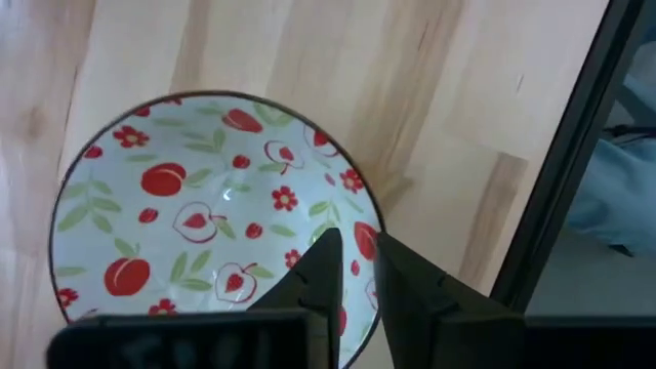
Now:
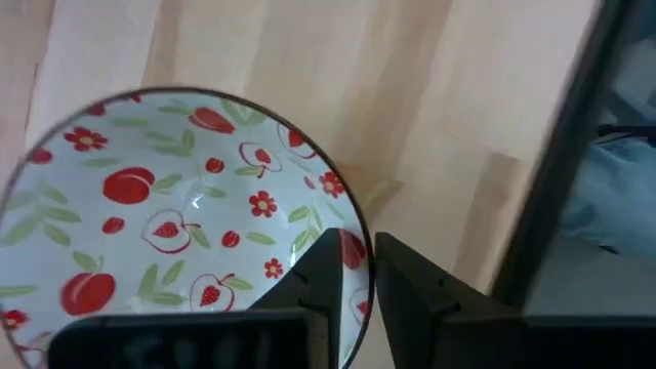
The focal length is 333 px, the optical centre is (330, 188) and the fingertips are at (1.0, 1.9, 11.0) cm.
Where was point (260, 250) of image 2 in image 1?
[282, 241]
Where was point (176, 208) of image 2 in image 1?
[205, 201]
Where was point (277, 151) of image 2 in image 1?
[300, 149]
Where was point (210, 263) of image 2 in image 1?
[235, 253]
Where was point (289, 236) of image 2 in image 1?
[309, 228]
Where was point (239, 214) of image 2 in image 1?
[262, 208]
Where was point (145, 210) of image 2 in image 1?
[176, 202]
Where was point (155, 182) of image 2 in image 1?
[186, 177]
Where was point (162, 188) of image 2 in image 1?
[193, 182]
